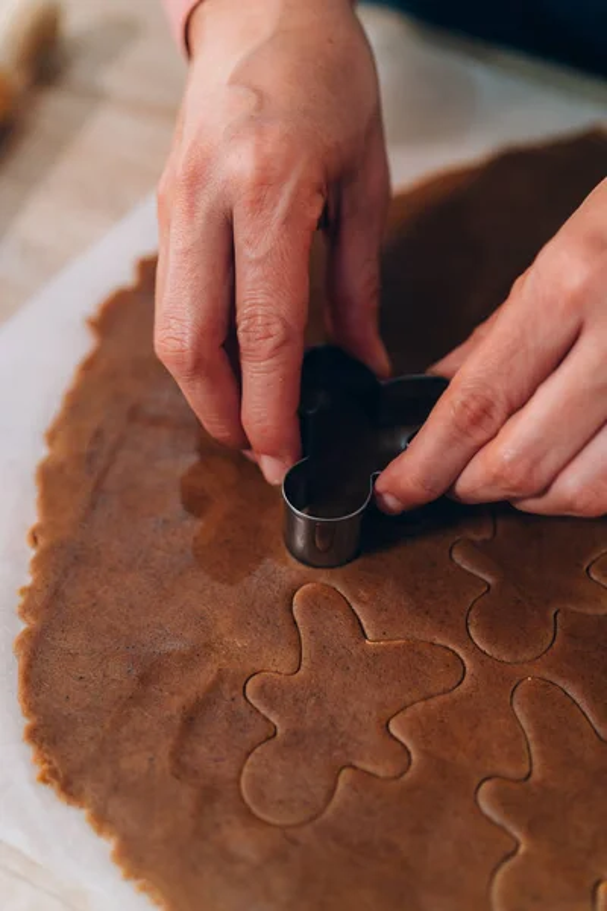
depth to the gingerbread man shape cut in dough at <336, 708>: 35.6 centimetres.
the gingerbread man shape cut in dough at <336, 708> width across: 5.3 centimetres.
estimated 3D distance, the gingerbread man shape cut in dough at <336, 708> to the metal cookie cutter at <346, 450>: 7.1 centimetres.
